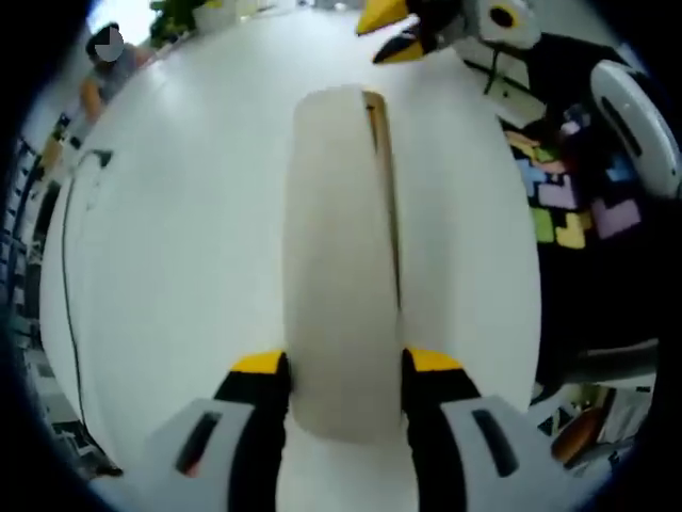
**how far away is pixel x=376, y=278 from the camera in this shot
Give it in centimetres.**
9.8 centimeters

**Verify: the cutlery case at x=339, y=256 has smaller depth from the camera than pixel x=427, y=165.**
yes

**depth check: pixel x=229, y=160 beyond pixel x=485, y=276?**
yes

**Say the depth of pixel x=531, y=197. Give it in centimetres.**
17.6 centimeters

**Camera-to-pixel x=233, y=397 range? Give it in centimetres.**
6.1 centimeters

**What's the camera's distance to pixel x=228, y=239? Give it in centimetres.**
14.3 centimeters

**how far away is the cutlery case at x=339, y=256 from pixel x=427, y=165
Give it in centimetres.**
11.2 centimeters

